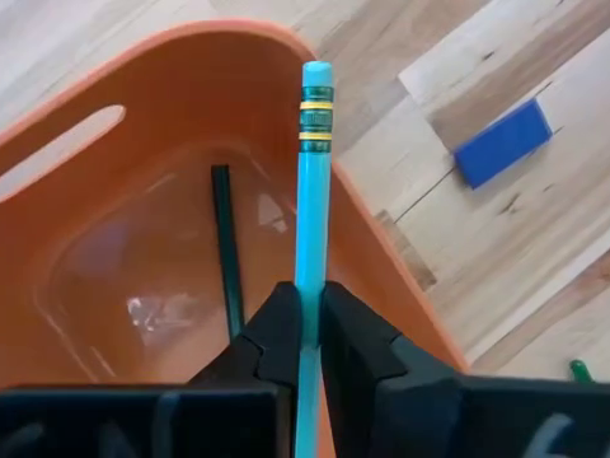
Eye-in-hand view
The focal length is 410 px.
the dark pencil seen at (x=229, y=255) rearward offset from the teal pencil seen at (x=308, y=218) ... 8 centimetres
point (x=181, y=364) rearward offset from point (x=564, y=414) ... 14 centimetres
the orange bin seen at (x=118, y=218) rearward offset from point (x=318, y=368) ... 7 centimetres
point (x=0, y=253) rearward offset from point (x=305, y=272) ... 4 centimetres
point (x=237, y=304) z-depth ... 17 centimetres
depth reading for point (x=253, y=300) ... 18 centimetres
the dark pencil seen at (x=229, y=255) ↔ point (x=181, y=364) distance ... 5 centimetres
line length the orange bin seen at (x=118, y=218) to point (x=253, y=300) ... 7 centimetres
